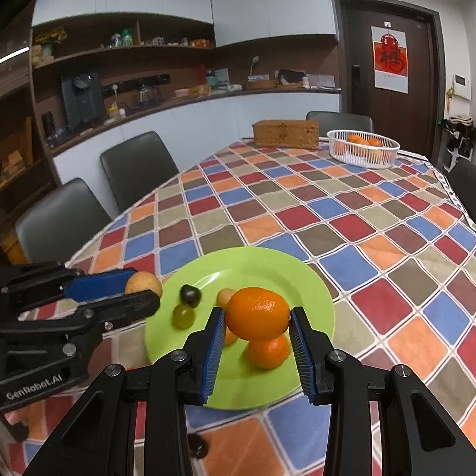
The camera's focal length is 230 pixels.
> Which lies at a shorter distance from the camera: the white plastic basket or the larger orange seen at x=257, y=313?
larger orange
> Width across the larger orange seen at x=257, y=313, please. Measure in centimeters. Digits only.
3.4
> What depth does the camera see the green plate at? Measure in centimeters. Digits only.
18.5
